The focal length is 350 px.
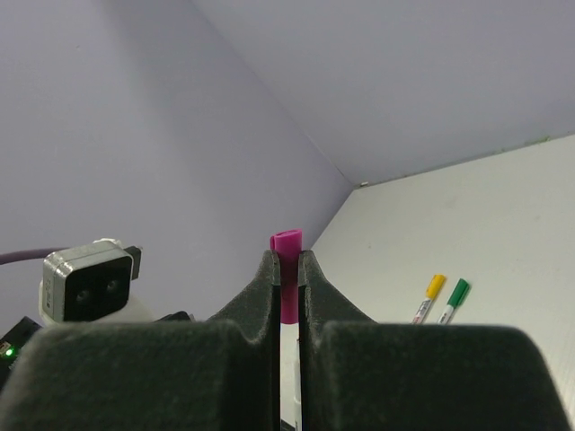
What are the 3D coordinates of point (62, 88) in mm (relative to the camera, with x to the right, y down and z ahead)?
(-470, -268, 707)

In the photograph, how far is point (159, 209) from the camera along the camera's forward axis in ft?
2.565

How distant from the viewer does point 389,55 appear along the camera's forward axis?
2.136 ft

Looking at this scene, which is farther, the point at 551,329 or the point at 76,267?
the point at 551,329

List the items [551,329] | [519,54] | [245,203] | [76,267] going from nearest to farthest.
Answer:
[76,267] → [551,329] → [519,54] → [245,203]

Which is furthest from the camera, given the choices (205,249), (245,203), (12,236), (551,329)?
(245,203)

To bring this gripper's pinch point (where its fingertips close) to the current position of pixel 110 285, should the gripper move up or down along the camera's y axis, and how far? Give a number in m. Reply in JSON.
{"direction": "down", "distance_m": 0.023}

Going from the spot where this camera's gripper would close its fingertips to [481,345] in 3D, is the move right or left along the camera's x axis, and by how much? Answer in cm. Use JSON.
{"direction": "right", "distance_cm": 1.9}

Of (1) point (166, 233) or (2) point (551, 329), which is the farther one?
(1) point (166, 233)

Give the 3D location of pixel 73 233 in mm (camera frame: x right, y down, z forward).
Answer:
(-442, 26, 700)

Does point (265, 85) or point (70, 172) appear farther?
point (265, 85)

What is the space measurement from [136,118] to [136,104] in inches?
1.28

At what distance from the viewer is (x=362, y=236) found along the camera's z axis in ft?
2.537

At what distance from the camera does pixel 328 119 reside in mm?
885

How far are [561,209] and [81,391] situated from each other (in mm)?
550

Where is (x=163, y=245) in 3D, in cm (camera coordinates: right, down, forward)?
(-28.9, 5.6, 78.0)

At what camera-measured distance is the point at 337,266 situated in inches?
29.69

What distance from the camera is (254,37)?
819mm

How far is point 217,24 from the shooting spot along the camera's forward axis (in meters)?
0.860

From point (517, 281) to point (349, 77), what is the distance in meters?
0.522

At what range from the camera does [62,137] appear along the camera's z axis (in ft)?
2.302

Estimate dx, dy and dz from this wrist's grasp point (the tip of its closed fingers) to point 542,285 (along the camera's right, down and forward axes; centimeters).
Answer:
(27.9, 5.8, 23.9)

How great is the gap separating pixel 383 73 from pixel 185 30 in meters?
0.487

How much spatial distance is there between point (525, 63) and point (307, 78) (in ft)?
1.446

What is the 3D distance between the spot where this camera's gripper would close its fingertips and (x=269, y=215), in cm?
75.8

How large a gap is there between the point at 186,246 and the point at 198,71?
16.53 inches

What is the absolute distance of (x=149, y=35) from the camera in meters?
0.795
